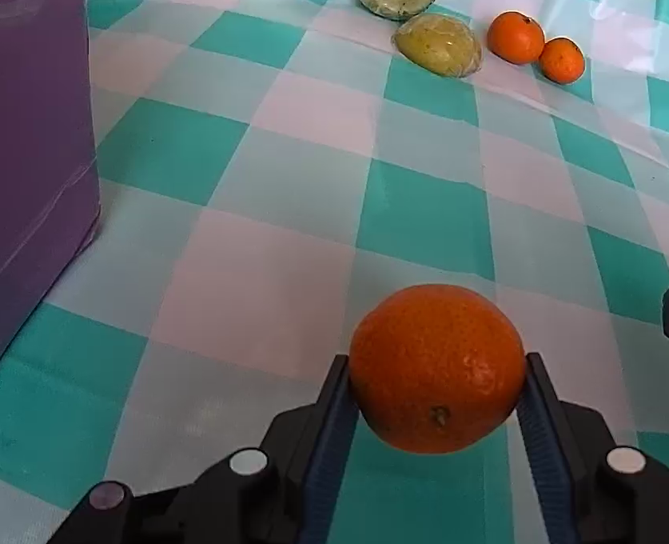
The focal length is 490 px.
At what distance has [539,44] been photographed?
12.96 inches

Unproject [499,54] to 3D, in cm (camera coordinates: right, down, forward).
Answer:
(12.3, -17.1, 34.2)

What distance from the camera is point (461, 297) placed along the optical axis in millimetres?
114

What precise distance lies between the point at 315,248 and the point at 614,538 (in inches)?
5.42

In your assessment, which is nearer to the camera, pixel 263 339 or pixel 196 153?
pixel 263 339

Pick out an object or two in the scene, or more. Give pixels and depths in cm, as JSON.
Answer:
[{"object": "teal-and-white checked tablecloth", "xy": [426, 218], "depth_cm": 20.2}, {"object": "round orange", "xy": [437, 369], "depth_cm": 10.4}]

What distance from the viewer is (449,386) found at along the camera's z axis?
103mm

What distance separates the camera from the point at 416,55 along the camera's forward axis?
29.3 cm

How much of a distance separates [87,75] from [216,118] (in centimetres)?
9.8

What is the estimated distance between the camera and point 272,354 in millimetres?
148

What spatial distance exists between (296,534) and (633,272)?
21.4 cm

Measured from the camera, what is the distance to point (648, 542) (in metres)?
0.05

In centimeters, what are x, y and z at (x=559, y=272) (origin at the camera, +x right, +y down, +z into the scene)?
(9.8, 0.1, 20.0)

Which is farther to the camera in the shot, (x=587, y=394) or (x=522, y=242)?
(x=522, y=242)

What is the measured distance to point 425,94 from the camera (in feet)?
0.89

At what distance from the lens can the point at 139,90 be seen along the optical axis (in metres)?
0.21

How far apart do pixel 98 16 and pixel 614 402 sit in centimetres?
34.0

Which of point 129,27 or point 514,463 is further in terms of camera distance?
point 129,27
